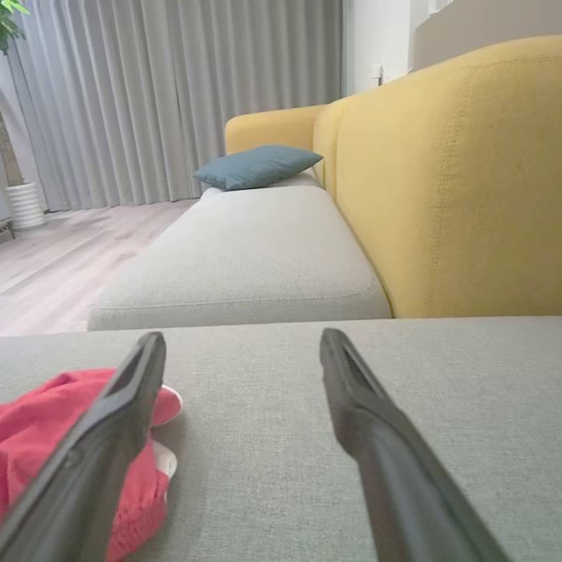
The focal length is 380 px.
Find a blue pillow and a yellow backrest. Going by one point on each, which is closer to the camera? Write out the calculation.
Blue pillow: pixel (245, 170), depth ≈ 166.0 cm
Yellow backrest: pixel (505, 147), depth ≈ 46.1 cm
Depths: 46.1 < 166.0
Closer: yellow backrest
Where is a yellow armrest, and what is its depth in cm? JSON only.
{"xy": [269, 127], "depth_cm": 266.7}
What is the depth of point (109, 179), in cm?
381.3
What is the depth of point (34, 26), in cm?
329.5
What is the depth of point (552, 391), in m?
0.315
